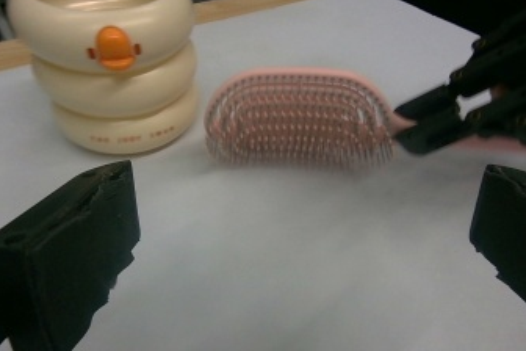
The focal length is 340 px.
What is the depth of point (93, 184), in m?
0.074
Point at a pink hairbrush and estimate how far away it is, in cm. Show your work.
Pixel: (301, 116)
Edge pixels: (207, 112), (410, 121)
Size in the image = sqrt((410 - 207)^2 + (121 - 112)^2) = 203 px
Physical size: about 12.9 cm
Depth = focal length * physical size / size in the image = 340 * 12.9 / 203 = 21.6 cm
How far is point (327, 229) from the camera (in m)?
0.214
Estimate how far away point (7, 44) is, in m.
0.358
